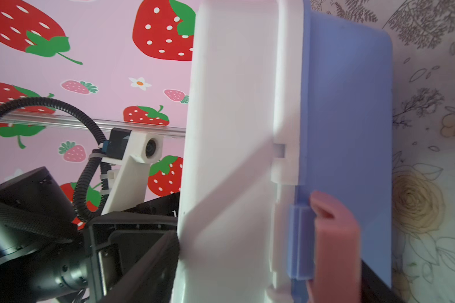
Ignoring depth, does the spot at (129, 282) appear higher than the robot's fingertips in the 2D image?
No.
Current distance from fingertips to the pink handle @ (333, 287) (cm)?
About 4.4 cm.
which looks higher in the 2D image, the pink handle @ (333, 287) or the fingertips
The fingertips.
